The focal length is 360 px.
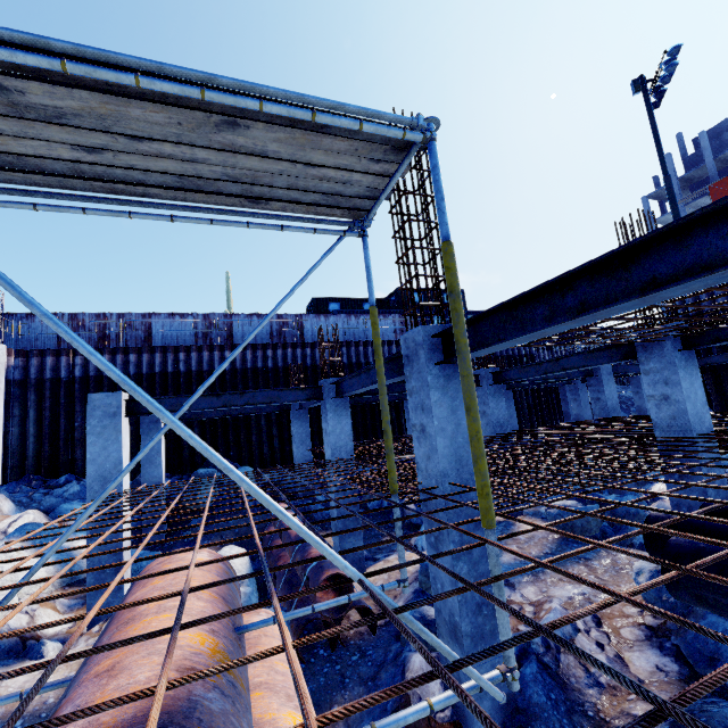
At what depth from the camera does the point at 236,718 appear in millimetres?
2104

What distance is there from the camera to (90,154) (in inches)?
112

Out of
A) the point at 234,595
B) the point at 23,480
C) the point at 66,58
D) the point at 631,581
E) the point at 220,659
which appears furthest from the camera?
the point at 23,480

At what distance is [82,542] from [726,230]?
44.4 ft

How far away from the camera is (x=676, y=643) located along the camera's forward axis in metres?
4.55

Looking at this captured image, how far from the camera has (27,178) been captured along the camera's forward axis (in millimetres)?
2992

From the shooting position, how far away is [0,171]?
9.48 ft

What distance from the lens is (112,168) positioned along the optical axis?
9.93 ft

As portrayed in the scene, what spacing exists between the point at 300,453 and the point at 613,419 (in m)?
10.7

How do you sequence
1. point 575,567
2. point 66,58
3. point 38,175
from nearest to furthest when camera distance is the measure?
1. point 66,58
2. point 38,175
3. point 575,567

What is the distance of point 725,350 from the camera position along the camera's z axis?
1550 centimetres

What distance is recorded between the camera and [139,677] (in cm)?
209

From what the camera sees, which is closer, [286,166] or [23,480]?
[286,166]

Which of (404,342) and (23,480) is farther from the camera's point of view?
(23,480)

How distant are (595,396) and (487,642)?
37.3 feet

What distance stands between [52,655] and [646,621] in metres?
9.14

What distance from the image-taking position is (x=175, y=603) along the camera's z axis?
300 cm

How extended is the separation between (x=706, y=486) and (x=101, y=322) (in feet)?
73.4

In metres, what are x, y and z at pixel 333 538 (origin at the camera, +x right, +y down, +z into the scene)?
(-0.76, 4.38, 9.13)

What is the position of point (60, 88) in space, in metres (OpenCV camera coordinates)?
(-1.89, -1.72, 2.28)

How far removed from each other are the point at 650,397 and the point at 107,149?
8.64m

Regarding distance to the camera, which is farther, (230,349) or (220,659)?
(230,349)

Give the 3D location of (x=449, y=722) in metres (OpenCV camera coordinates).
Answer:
(1.01, 4.22, 4.29)
